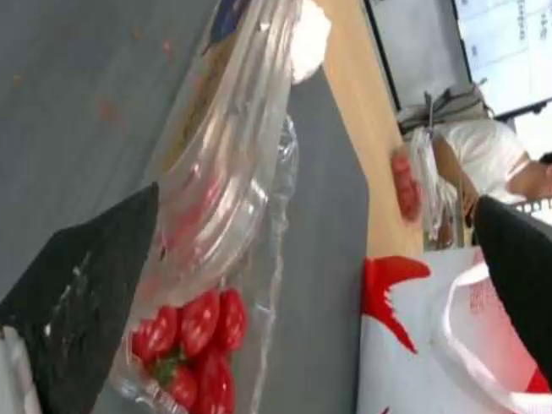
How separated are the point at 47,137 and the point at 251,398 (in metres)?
0.169

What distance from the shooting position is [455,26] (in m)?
3.116

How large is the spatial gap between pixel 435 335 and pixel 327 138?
19.0 cm

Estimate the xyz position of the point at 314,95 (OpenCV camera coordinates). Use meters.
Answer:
(0.041, -0.089, 0.441)

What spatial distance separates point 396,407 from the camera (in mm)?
376

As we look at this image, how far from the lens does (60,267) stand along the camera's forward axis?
0.284ft

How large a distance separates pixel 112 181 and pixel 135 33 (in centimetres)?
7.0

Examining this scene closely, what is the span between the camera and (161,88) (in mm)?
243

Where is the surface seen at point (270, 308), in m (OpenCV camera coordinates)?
(-0.004, 0.056, 0.303)

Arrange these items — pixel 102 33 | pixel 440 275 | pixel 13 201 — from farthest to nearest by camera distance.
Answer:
pixel 440 275, pixel 102 33, pixel 13 201

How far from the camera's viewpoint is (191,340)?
0.208 meters

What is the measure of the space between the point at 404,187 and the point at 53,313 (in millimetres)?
708

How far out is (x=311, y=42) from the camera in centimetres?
36.8

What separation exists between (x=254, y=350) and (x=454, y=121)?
2.168m

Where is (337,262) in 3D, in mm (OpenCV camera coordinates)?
(64, 43, 426)

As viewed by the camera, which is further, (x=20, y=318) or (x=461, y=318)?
(x=461, y=318)

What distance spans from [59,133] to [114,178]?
0.030 m

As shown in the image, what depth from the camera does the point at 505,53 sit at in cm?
297.9

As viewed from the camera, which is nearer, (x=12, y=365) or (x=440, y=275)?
(x=12, y=365)

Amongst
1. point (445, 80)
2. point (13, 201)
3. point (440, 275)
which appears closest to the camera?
point (13, 201)

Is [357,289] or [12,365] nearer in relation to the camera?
[12,365]

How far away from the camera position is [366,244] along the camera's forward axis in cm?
52.0

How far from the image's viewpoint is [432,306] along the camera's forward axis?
40.4 cm
